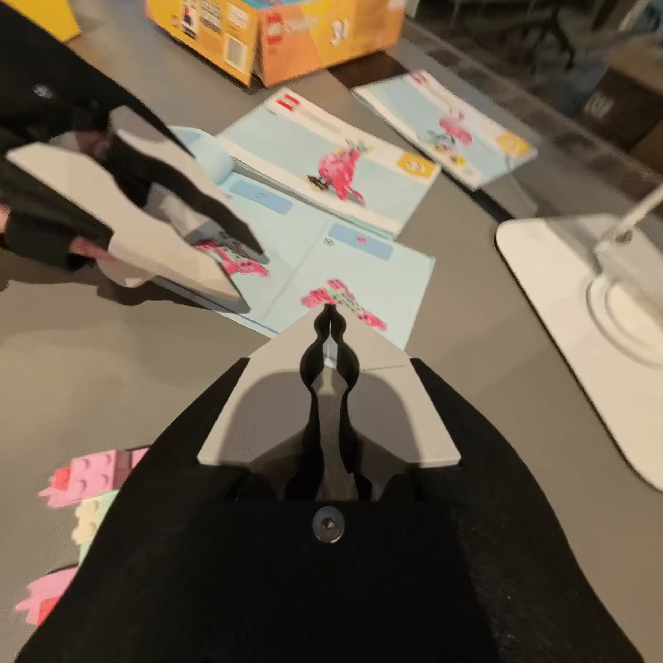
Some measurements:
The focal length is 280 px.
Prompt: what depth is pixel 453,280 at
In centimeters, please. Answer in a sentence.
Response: I'd say 22.7 centimetres.

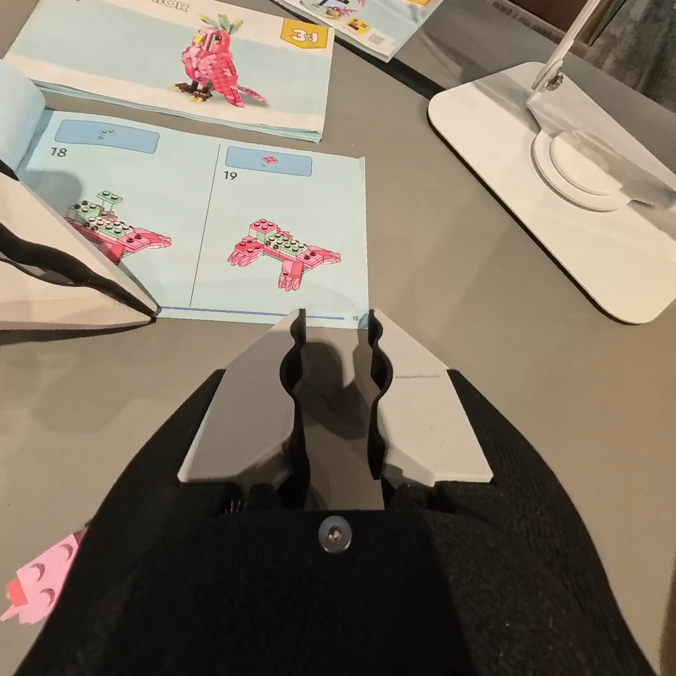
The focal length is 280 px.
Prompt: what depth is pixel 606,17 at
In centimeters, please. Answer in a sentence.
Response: I'd say 156.8 centimetres.

